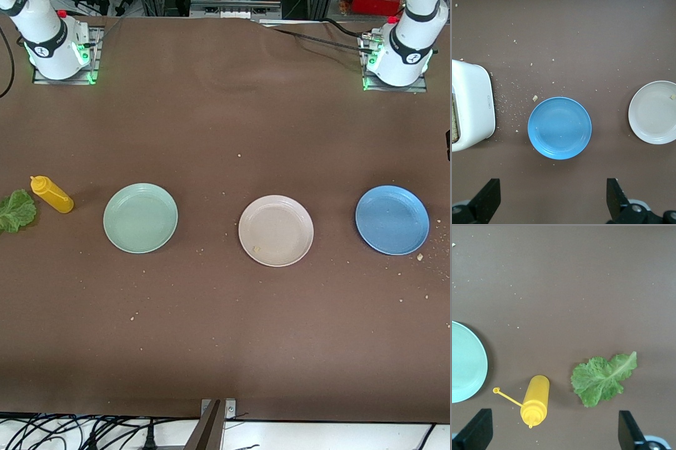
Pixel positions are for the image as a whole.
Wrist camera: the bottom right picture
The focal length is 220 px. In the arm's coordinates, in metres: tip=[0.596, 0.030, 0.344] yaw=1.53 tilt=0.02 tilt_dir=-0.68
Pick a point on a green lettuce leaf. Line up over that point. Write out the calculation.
Green lettuce leaf: pixel (603, 379)
Going straight down, the gripper lands at: (567, 342)
Gap right in the picture ≈ 0.084 m
Gap up in the picture ≈ -0.084 m
Picture right, in the arm's axes = (cos(yaw), sin(yaw)) = (cos(1.53), sin(1.53)) = (0.041, 0.999)
Picture up, in the arm's axes = (-sin(yaw), cos(yaw)) = (-0.999, 0.041)
Move = gap right × picture right + gap up × picture up = 0.084 × (0.041, 0.999) + (-0.084) × (-0.999, 0.041) = (0.087, 0.080) m
Target = tip + move = (0.596, 0.030) + (0.087, 0.080) = (0.683, 0.110) m
Length of the move = √(0.087² + 0.080²) = 0.118 m
Lined up before the move (within 0.02 m)? 0.118 ≥ 0.02, so no
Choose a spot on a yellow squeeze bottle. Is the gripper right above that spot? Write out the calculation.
Yellow squeeze bottle: pixel (535, 399)
Going straight down, the gripper lands at: (567, 342)
Gap right in the picture ≈ -0.056 m
Gap up in the picture ≈ -0.082 m
Picture right, in the arm's axes = (cos(yaw), sin(yaw)) = (cos(1.53), sin(1.53)) = (0.041, 0.999)
Picture up, in the arm's axes = (-sin(yaw), cos(yaw)) = (-0.999, 0.041)
Move = gap right × picture right + gap up × picture up = -0.056 × (0.041, 0.999) + (-0.082) × (-0.999, 0.041) = (0.080, -0.059) m
Target = tip + move = (0.596, 0.030) + (0.080, -0.059) = (0.676, -0.029) m
Length of the move = √(0.080² + (-0.059)²) = 0.099 m
Lined up (within 0.02 m)? 0.099 ≥ 0.02, so no
